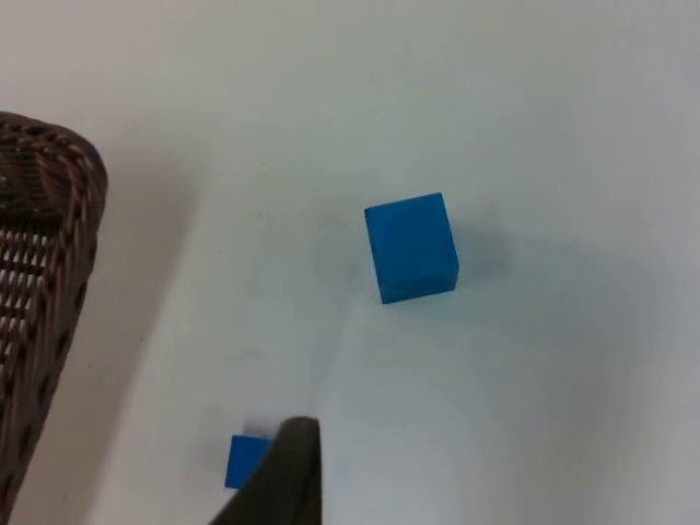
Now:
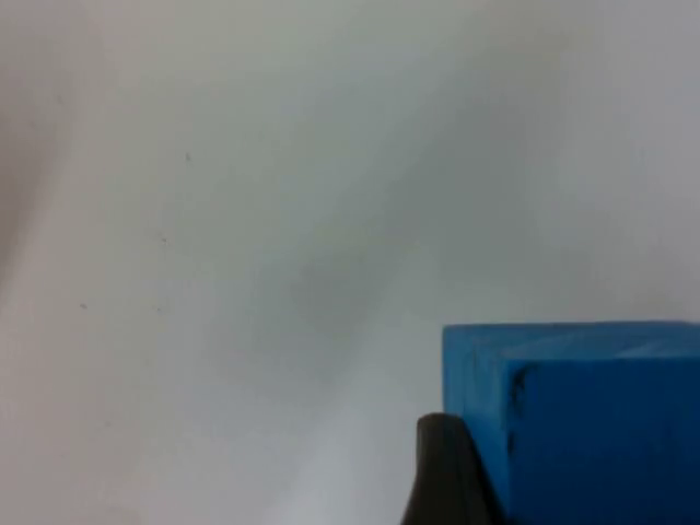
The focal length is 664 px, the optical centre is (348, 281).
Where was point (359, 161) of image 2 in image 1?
[354, 162]
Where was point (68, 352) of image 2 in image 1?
[222, 279]
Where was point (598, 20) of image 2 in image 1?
[465, 74]
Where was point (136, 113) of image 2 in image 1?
[242, 160]
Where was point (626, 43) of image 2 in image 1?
[481, 82]
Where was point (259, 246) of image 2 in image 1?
[310, 212]
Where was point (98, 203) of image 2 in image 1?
[229, 205]
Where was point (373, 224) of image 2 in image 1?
[366, 191]
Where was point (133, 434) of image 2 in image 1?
[259, 314]
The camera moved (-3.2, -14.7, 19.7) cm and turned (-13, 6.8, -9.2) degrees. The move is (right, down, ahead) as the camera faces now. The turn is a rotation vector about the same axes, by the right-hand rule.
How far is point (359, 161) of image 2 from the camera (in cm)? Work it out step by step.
Same point in image 1: (354, 162)
Lens distortion: small
Without the rotation = (354, 162) rotated by (13, -6.8, 9.2) degrees = (306, -7)
Disparity in y = -7 - 161 = -168 px
Pixels from centre = -7 - 281 = -288 px
Depth = (focal length × move down - pixels from centre × move ahead) / disparity = (664 × (-14.7) - (-288) × 19.7) / (-168) = (-9760.8 - (-5673.6)) / (-168) = -4087.2 / (-168) = 24.3 cm
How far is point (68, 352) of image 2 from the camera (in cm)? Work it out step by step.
Same point in image 1: (222, 279)
Lens distortion: small
Without the rotation = (222, 279) rotated by (13, -6.8, 9.2) degrees = (147, 95)
Disparity in y = 95 - 352 = -257 px
Pixels from centre = 95 - 281 = -186 px
Depth = (focal length × move down - pixels from centre × move ahead) / disparity = (664 × (-14.7) - (-186) × 19.7) / (-257) = (-9760.8 - (-3664.2)) / (-257) = -6096.6 / (-257) = 23.7 cm
